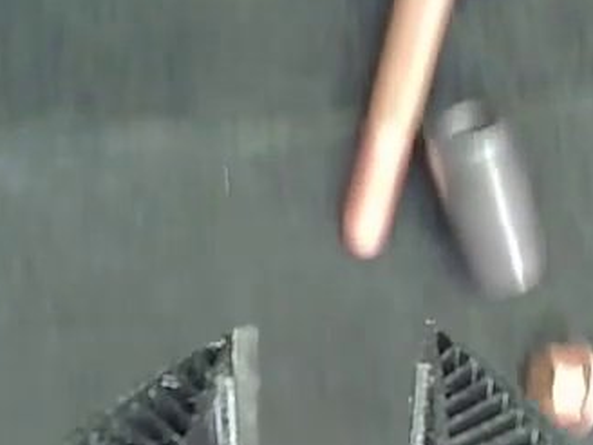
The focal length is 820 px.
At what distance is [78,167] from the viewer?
154mm

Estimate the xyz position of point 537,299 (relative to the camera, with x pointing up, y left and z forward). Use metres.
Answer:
(-0.016, -0.050, 0.167)

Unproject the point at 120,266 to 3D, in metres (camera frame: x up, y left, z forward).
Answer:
(-0.009, 0.035, 0.165)

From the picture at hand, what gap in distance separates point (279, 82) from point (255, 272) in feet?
0.134

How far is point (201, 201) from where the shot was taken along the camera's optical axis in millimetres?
157

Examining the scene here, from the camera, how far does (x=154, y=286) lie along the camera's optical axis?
0.168m

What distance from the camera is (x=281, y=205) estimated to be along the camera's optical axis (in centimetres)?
15.7

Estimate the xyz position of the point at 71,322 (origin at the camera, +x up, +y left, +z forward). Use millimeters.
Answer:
(-21, 47, 173)

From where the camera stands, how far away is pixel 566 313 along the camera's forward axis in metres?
0.168

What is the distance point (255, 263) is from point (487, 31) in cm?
6.2

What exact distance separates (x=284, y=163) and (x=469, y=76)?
0.120ft

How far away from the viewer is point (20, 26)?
0.461ft

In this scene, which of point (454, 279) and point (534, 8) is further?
point (454, 279)

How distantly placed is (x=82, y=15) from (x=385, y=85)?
0.052 m

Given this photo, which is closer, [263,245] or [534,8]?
[534,8]

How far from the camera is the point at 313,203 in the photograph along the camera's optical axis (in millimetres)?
156

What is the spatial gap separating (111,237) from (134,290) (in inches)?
0.51

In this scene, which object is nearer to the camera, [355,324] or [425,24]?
[425,24]

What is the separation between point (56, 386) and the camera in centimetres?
18.3

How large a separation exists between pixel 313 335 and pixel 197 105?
0.056 m

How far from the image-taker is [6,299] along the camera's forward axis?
17.0cm
